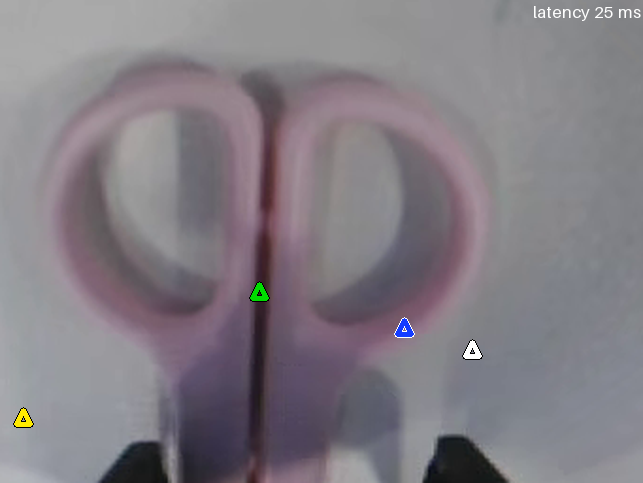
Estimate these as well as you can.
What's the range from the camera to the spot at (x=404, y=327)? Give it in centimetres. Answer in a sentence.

The camera is separated from the spot at (x=404, y=327) by 11.8 cm.

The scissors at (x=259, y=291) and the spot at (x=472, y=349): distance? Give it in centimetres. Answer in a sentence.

The scissors at (x=259, y=291) and the spot at (x=472, y=349) are 2.9 cm apart.

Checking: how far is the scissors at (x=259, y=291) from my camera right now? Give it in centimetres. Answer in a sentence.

The depth of the scissors at (x=259, y=291) is 11.6 cm.

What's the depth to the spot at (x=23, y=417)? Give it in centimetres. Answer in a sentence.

The range from the camera to the spot at (x=23, y=417) is 12.1 cm.

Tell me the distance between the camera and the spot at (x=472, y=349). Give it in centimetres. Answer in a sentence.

The z-distance from the camera to the spot at (x=472, y=349) is 12.1 cm.

